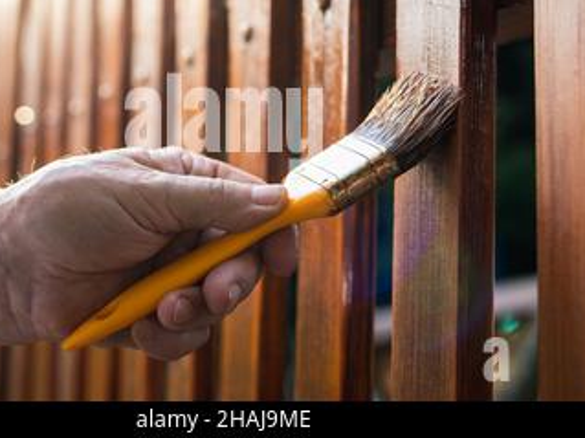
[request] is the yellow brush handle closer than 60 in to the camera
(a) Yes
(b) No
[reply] a
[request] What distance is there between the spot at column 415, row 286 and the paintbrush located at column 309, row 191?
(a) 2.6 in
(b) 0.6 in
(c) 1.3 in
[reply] a
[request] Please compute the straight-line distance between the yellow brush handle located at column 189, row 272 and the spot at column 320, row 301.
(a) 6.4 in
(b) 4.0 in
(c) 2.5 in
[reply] b
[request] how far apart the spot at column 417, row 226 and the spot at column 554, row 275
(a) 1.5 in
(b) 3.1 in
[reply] b
